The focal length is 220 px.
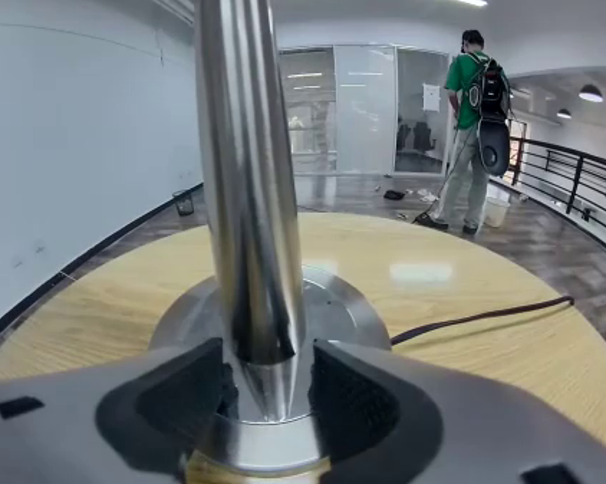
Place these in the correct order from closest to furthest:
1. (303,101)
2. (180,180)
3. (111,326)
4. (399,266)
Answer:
(111,326) < (399,266) < (180,180) < (303,101)

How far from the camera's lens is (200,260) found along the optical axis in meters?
0.251

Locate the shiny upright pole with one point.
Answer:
(246, 160)

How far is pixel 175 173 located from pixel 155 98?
108.9 centimetres

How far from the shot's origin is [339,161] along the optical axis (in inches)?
156.37

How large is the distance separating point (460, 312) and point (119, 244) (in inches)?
96.51

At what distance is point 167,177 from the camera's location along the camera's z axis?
2.535 m

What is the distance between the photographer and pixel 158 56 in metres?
1.936

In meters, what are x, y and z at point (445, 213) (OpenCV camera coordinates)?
(1.367, -0.260, 1.928)

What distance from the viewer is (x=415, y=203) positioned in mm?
2560

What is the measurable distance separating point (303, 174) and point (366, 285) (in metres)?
4.113

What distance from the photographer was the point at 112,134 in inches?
61.02

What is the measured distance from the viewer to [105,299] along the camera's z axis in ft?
0.565

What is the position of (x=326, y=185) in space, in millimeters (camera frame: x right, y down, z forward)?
(378, -864, 3320)

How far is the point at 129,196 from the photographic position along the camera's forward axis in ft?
6.273

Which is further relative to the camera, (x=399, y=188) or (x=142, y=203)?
(x=399, y=188)

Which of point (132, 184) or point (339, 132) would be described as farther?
point (339, 132)

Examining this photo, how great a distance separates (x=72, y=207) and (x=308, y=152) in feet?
12.185
